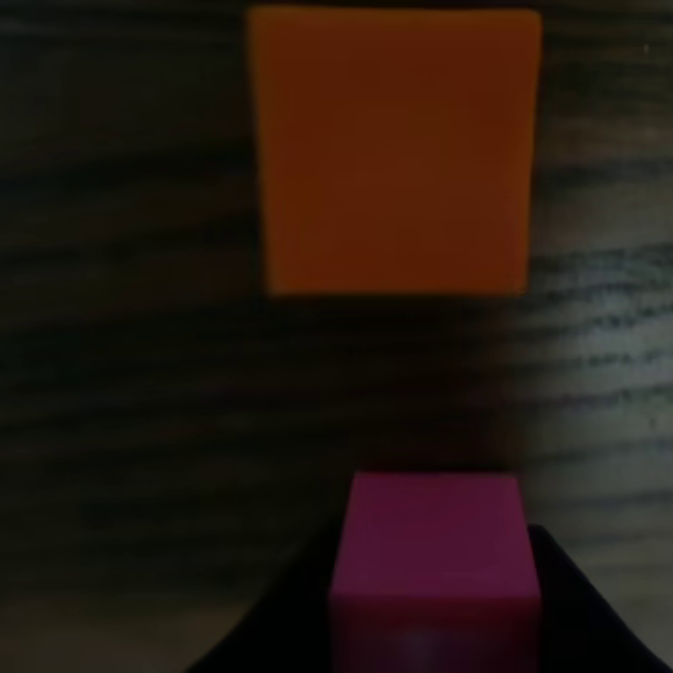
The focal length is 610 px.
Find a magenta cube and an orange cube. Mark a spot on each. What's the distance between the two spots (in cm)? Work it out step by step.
Magenta cube: pixel (432, 582), depth ≈ 7.5 cm
Orange cube: pixel (395, 86), depth ≈ 5.4 cm
Difference across the image ≈ 5.3 cm
Depth difference = 7.5 - 5.4 = 2.1 cm
Distance = √(difference across the image² + depth difference²) = √(5.3² + 2.1²) = 5.7 cm
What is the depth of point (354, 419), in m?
0.094
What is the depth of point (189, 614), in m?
0.105
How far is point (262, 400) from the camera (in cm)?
9.2
